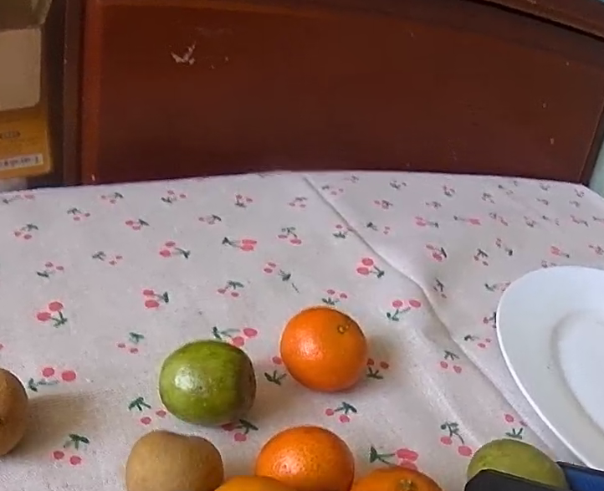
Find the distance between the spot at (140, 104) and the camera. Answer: 38.9 cm
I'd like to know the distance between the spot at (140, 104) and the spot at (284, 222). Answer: 12.8 cm
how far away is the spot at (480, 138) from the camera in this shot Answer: 48.6 cm
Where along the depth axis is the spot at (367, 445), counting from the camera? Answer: 21.4 cm
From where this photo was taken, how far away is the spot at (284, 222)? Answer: 35.0 cm
